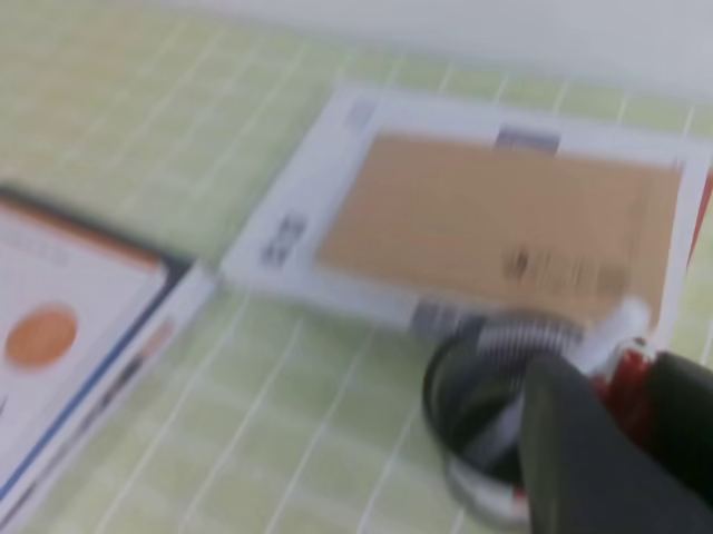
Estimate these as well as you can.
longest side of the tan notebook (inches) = 8.4
